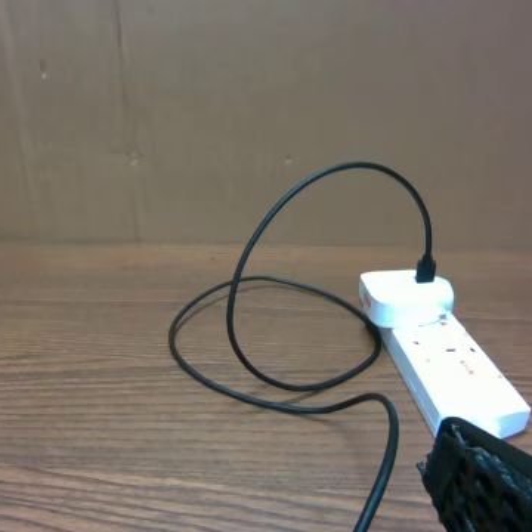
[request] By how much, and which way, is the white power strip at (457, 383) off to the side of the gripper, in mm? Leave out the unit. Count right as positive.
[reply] 179
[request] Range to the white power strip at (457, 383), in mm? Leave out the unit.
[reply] 336
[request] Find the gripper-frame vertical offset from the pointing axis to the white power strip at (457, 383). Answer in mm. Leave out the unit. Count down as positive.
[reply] 145
